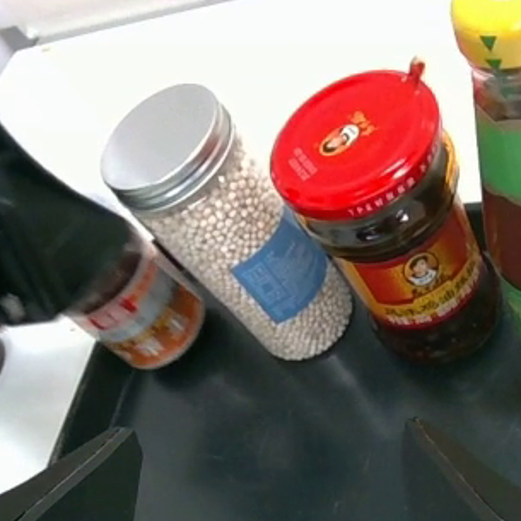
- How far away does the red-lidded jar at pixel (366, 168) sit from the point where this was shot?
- about 0.232 metres
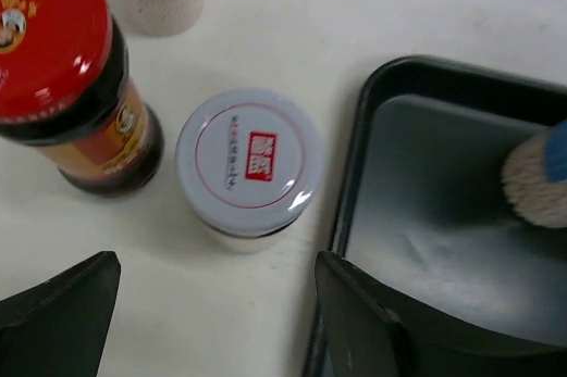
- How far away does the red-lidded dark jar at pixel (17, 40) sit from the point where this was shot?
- about 0.140 metres
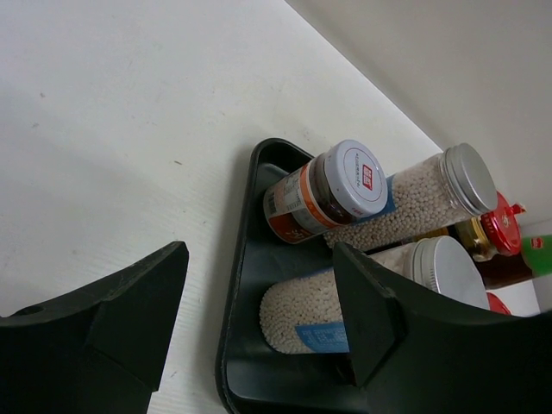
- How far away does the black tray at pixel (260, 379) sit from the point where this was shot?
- about 0.252 metres
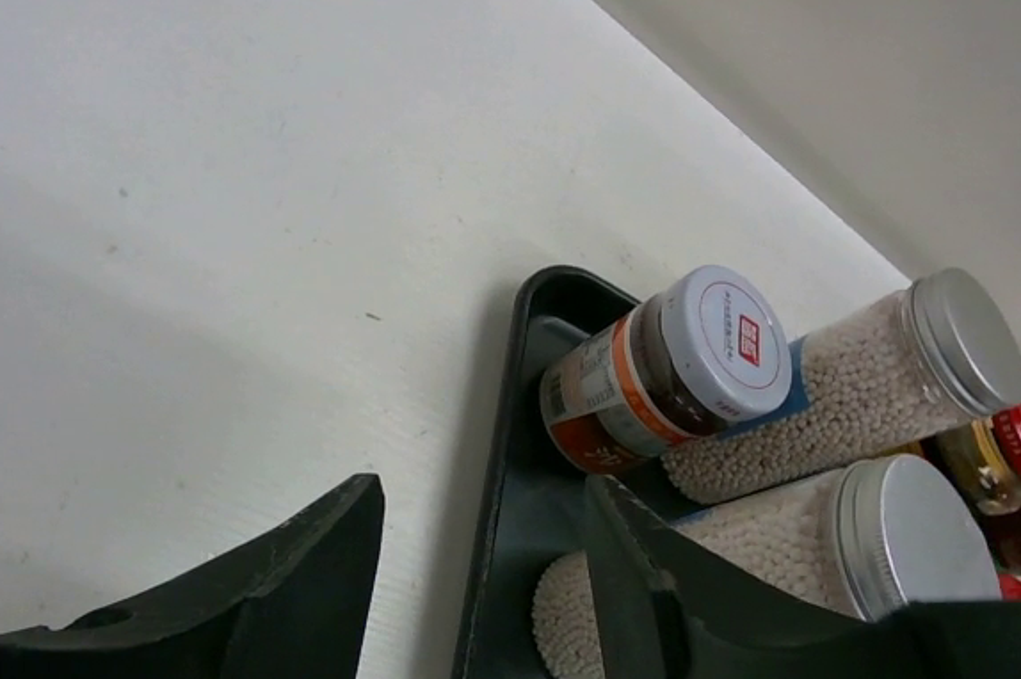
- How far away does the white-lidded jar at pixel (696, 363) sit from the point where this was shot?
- about 0.245 metres
